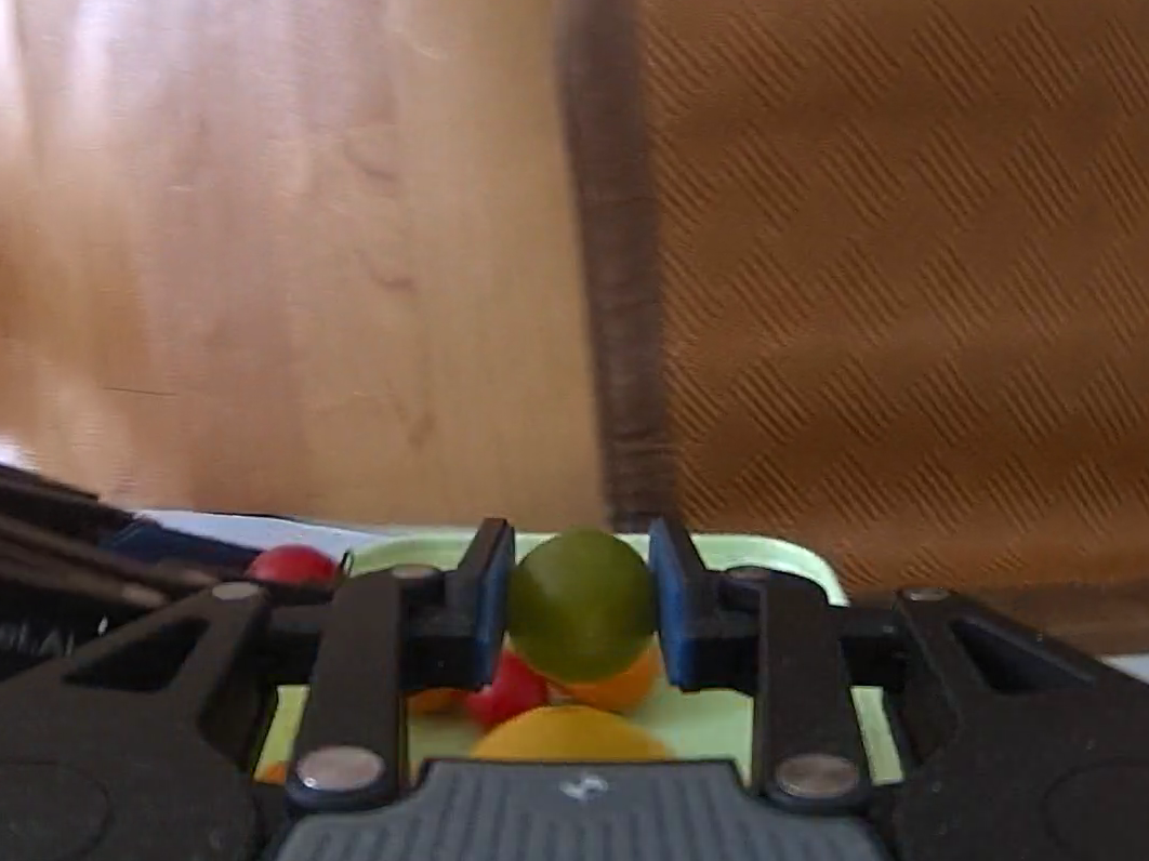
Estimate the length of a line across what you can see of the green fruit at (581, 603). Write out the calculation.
Physical size ≈ 2.6 cm
Edges: (581, 529), (581, 683)
Size in the image = 683 - 529 = 154 px
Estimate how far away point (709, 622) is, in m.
0.095
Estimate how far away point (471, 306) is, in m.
0.395
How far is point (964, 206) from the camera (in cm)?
30.4
